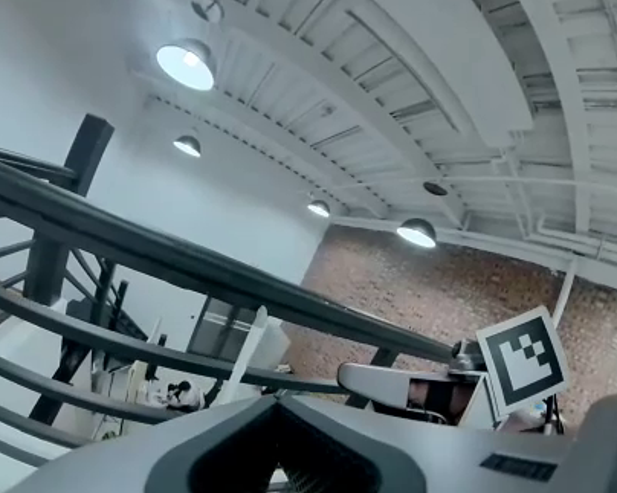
Operator: Judging from the image, how far is the surface at (x=116, y=164) from the surface at (x=324, y=220)?
(a) 26.1 ft
(b) 18.4 ft
(c) 13.0 ft
(d) 9.2 ft
Robot: b
Operator: Quick one: depth of the surface at (x=324, y=220)?
(a) 5.1 ft
(b) 8.4 ft
(c) 23.1 ft
(d) 14.0 ft
Robot: c
Operator: What's the depth of the surface at (x=116, y=164) in this frame?
(a) 6.4 ft
(b) 13.1 ft
Robot: b
Operator: Of the surface at (x=144, y=110) and the surface at (x=109, y=406), which is a longer way from the camera?
(a) the surface at (x=109, y=406)
(b) the surface at (x=144, y=110)
Robot: b
Operator: Between the surface at (x=332, y=235) and the surface at (x=402, y=284), which is nearer the lens?
(a) the surface at (x=402, y=284)
(b) the surface at (x=332, y=235)
Robot: a
Operator: What is the depth value of the surface at (x=255, y=125)?
(a) 12.7 ft
(b) 7.1 ft
Robot: a
